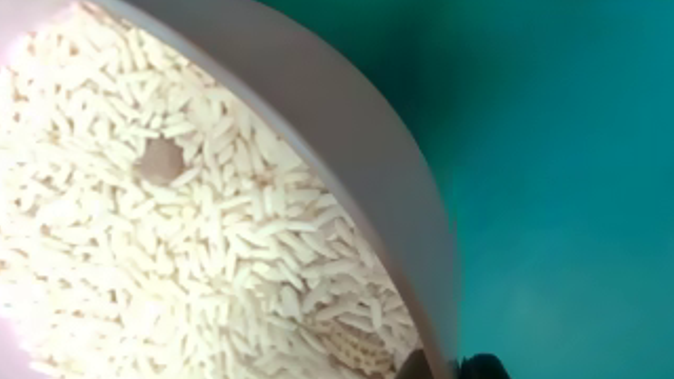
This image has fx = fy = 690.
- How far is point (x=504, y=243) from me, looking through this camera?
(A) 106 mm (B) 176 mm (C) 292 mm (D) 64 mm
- B
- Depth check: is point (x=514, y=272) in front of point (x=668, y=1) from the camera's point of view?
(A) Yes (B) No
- B
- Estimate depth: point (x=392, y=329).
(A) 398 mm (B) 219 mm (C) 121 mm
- C
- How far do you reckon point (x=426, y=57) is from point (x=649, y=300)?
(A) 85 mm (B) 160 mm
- A
